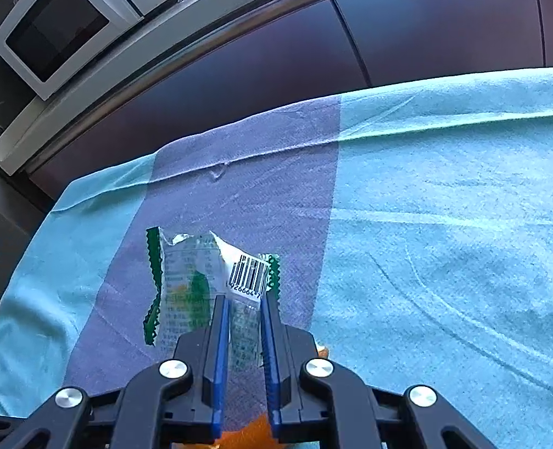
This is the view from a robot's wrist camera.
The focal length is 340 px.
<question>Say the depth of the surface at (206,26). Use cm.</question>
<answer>The photo places the surface at (206,26) at a depth of 40.8 cm.</answer>
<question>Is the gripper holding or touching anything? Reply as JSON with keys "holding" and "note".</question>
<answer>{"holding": "unclear", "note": "The fingers are apart, with a clear and green packet and something orange near them, but contact can't be confirmed."}</answer>
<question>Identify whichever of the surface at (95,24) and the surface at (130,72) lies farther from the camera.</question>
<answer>For the surface at (95,24) versus the surface at (130,72), the deeper object is the surface at (95,24).</answer>
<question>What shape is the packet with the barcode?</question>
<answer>Roughly rectangular, crumpled</answer>
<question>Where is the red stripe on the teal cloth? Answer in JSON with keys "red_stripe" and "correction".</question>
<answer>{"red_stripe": null, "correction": "The stripe on the cloth is purple, not red; it runs from the upper middle down toward the lower left."}</answer>
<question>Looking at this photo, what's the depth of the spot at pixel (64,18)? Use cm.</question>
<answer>The camera sees the spot at pixel (64,18) at a depth of 52.1 cm.</answer>
